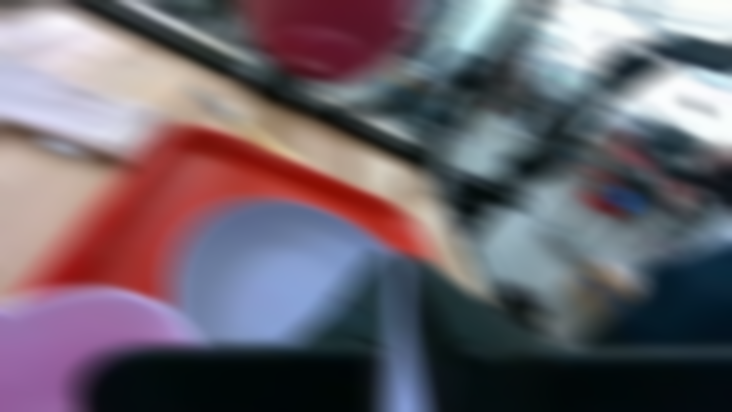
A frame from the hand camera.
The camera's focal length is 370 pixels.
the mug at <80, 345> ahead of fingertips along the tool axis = 4.3 cm
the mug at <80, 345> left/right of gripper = left
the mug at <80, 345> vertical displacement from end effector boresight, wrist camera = 6.3 cm down
